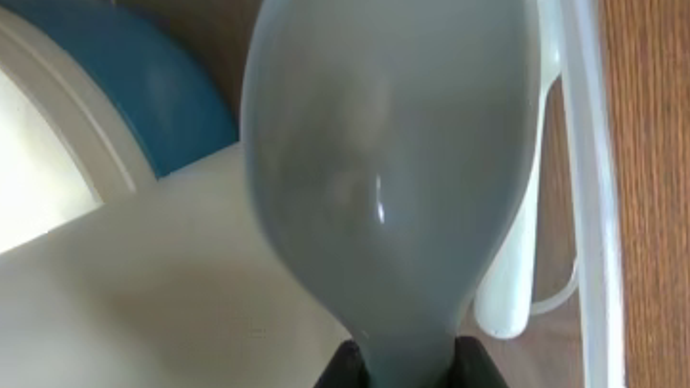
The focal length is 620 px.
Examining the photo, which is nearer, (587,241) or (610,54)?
(610,54)

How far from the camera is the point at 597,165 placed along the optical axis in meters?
0.207

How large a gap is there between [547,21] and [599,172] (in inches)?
2.21

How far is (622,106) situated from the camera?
0.194 metres

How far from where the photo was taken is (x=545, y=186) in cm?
22.0

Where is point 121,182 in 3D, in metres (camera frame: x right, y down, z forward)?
(-0.068, -0.004, 0.199)

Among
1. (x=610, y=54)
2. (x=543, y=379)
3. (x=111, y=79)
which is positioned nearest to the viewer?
(x=610, y=54)

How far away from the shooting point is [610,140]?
0.659ft

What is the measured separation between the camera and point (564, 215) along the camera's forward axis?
0.726 feet

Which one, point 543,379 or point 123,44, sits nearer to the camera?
point 123,44

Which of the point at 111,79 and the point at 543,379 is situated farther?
the point at 543,379

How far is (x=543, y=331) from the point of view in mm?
249

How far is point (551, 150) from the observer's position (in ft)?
0.700

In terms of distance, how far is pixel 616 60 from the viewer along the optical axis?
18.9 cm

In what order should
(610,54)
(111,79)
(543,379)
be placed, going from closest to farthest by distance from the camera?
1. (610,54)
2. (111,79)
3. (543,379)

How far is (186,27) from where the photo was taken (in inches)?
10.66

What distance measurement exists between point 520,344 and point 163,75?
0.177m

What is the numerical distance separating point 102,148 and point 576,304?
17.7 cm

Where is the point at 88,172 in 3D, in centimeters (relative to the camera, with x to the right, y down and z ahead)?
(-7.6, -0.7, 19.5)

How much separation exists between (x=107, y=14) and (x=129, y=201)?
0.336ft

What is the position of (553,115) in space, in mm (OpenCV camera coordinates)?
(72, -27, 207)

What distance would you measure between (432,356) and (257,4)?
0.193 meters

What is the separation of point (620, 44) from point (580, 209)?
6.1 centimetres
